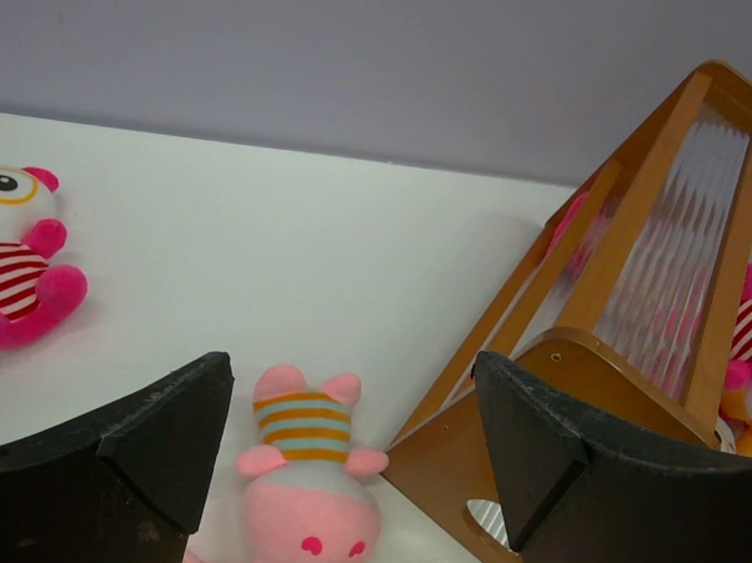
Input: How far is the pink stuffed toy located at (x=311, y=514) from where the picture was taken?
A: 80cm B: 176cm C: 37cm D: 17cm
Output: C
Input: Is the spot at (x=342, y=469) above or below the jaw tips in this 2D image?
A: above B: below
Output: B
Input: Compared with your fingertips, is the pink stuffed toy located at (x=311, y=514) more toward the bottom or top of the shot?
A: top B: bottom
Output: B
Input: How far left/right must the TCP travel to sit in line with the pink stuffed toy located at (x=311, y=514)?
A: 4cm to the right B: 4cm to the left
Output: B
